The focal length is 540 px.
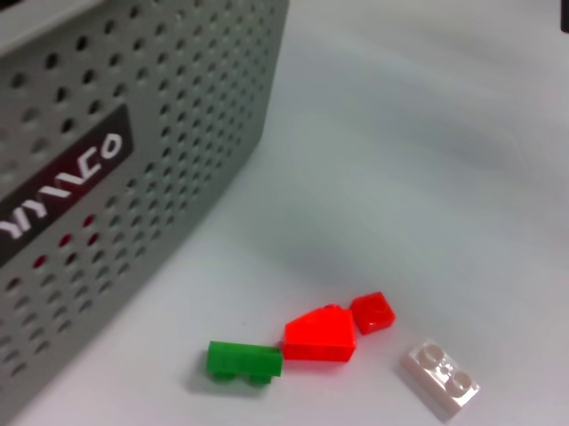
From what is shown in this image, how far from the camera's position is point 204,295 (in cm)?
25.8

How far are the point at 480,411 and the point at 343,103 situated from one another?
0.685 ft

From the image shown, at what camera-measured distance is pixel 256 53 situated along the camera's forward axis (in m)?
0.246

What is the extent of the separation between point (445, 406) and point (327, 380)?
0.052 metres

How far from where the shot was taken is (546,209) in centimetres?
32.5

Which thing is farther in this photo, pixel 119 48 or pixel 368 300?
pixel 368 300

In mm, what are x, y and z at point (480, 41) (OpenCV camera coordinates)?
(163, -142, 441)

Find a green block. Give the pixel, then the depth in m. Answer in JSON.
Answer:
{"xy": [244, 360], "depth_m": 0.226}

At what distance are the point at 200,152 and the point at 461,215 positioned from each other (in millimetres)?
163

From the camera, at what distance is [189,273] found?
10.38 inches

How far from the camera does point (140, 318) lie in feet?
0.806

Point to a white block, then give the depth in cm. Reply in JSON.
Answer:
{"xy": [440, 379], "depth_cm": 23.8}

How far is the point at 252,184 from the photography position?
12.07 inches

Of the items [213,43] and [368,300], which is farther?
[368,300]

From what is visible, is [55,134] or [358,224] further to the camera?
[358,224]

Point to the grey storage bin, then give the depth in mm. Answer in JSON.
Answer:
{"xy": [134, 116], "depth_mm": 175}

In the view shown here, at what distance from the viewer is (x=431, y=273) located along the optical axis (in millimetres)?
284

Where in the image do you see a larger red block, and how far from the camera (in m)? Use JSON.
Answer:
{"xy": [320, 335], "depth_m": 0.237}

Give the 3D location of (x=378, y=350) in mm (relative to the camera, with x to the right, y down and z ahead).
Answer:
(46, 62, 252)

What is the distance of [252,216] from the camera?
292 mm

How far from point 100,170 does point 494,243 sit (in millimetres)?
221
